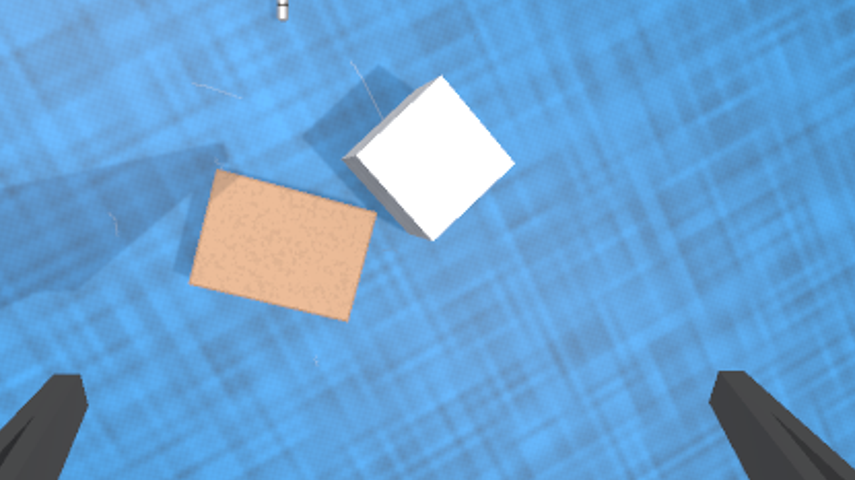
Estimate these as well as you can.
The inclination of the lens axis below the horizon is 75 deg.
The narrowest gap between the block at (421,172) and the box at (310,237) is 5 mm.
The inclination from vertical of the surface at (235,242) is 90 deg.
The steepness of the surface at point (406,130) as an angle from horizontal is 1 deg.
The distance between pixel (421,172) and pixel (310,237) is 44 mm.
